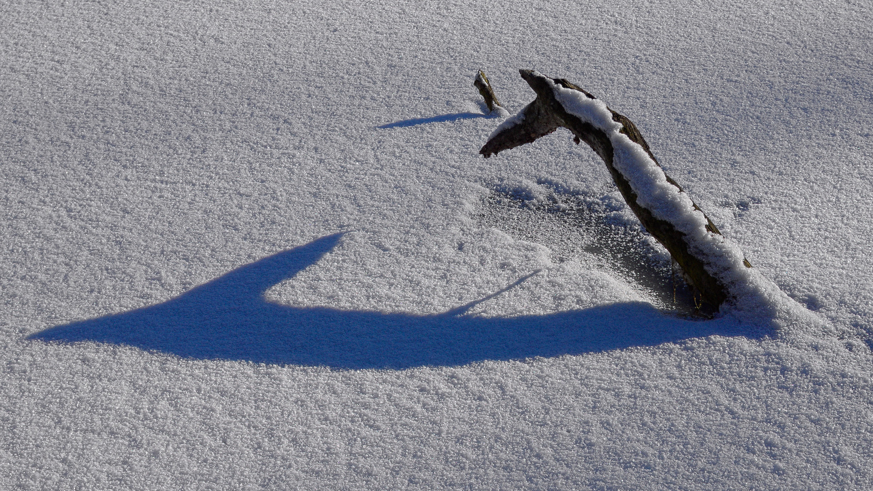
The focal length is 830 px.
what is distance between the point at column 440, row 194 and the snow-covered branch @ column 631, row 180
approximately 29.2 centimeters
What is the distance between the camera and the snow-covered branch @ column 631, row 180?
approximately 93.9 centimeters
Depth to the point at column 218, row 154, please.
approximately 122.9 centimeters
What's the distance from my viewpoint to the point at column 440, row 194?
approximately 113.7 centimeters
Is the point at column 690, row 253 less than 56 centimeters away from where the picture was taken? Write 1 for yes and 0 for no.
0
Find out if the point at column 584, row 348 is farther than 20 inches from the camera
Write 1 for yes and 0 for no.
1
